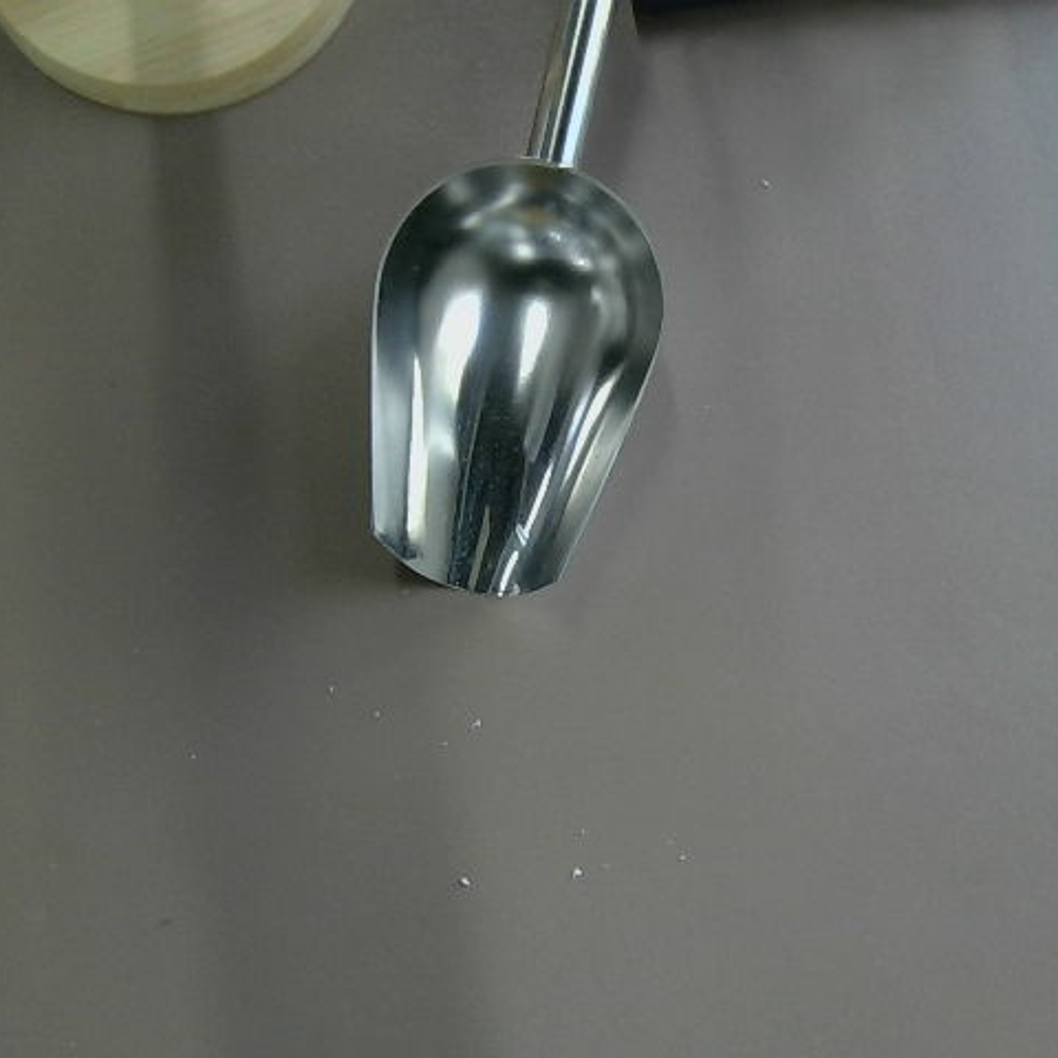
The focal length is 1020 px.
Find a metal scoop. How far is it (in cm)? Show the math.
Pixel: (519, 318)
Endpoints: (378, 294), (662, 299)
Span in the image = √((662 - 378)² + (299 - 294)²) = 284 px
Real span ≈ 9.5 cm
Depth = focal length × real span / span in the image = 1020 × 9.5 / 284 = 34.1 cm
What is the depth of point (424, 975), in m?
0.360
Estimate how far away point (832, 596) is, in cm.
37.4
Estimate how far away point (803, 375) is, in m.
0.382
